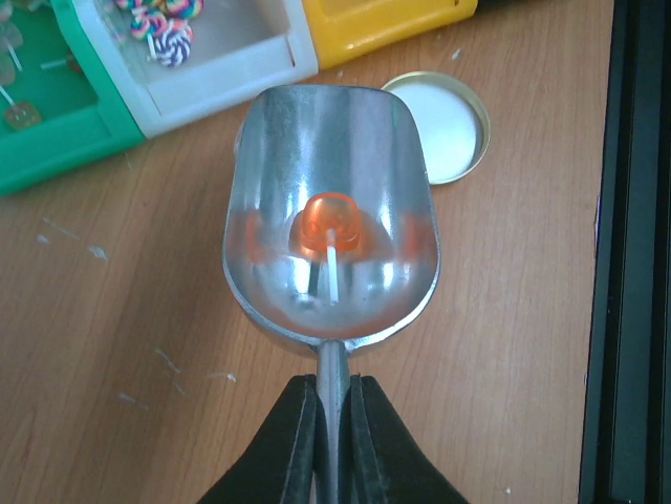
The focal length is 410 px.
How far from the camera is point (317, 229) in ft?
0.435

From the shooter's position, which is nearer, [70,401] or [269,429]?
[269,429]

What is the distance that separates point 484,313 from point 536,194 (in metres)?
0.092

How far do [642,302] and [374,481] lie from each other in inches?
11.41

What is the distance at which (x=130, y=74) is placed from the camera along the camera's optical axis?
23.8cm

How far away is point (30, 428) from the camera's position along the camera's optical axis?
240mm

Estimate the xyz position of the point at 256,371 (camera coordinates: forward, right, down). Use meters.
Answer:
(0.250, -0.046, 0.071)

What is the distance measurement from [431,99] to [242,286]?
0.244 metres

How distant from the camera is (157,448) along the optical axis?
23.8cm

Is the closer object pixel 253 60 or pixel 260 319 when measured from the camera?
pixel 260 319

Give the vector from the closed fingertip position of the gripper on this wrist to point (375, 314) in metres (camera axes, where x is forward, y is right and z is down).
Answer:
(0.016, 0.011, -0.018)

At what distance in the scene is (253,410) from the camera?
0.245 metres

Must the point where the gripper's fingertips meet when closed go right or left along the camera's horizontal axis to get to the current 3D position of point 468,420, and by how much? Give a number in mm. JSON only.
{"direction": "right", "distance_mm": 82}

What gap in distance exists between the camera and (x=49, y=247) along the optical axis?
0.874 feet

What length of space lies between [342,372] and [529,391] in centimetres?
21.1

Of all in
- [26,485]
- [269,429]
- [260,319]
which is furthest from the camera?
[26,485]

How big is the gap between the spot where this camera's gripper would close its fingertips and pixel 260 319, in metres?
0.027

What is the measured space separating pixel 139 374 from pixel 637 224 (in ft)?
1.122

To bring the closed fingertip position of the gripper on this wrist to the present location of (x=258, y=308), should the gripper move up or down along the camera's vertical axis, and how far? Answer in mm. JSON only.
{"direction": "up", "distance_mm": 21}

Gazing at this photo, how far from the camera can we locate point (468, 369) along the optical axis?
253 mm

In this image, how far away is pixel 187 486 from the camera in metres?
0.234

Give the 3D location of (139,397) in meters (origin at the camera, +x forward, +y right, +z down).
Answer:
(0.245, -0.115, 0.086)

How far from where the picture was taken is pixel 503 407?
0.812 feet

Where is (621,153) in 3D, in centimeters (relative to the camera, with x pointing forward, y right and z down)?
(29.3, 20.9, -7.2)

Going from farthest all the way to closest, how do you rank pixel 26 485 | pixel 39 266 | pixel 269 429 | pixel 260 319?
pixel 39 266 > pixel 26 485 > pixel 260 319 > pixel 269 429

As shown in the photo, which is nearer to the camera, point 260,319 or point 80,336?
point 260,319
